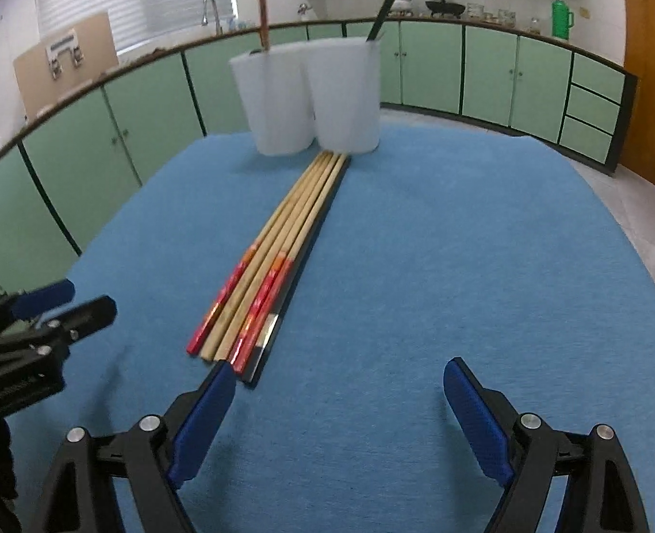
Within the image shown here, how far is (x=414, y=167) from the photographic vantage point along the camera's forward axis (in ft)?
0.86

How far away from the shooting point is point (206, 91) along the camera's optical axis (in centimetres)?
124.8

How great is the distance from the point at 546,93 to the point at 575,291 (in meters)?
1.99

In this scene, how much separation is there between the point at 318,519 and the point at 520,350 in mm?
123

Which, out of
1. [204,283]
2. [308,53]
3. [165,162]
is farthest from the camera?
[165,162]

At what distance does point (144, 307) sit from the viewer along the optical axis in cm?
17.7

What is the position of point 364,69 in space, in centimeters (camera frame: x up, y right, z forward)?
(18.1, 3.2, 22.4)

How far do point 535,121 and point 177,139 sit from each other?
84.84 inches

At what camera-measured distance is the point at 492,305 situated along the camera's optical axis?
0.14m

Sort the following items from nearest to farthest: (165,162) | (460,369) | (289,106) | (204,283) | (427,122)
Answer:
(460,369) → (204,283) → (289,106) → (165,162) → (427,122)

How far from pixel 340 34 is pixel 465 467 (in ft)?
8.41

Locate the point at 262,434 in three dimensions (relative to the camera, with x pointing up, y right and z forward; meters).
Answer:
(-0.073, -0.029, 0.113)

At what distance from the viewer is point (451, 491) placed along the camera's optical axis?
0.274 ft

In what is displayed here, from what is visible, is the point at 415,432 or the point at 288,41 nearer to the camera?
the point at 415,432

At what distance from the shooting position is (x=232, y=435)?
0.11 meters

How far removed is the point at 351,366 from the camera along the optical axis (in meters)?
0.13

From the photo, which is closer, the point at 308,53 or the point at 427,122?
the point at 308,53

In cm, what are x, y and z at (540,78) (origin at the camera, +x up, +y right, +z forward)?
(121.0, 131.2, 119.3)

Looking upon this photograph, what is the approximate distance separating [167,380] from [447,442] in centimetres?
14.3

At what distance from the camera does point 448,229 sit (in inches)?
7.58

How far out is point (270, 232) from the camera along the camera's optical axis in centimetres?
20.5

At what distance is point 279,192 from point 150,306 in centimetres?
14.5
